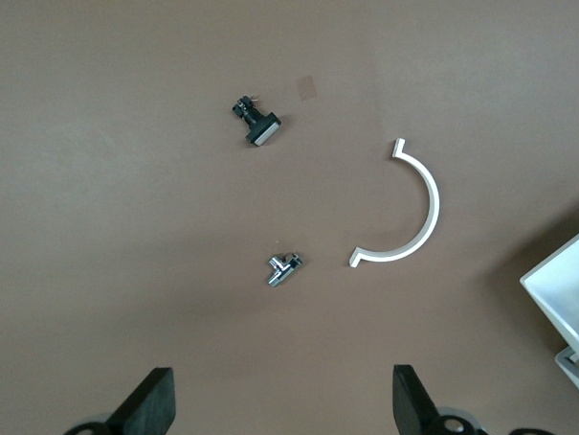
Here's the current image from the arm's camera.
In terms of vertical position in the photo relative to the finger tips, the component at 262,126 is further up.
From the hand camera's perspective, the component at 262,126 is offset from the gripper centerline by 17.6 centimetres up.
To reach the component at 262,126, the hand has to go left.
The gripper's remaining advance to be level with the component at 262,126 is 35.0 centimetres.
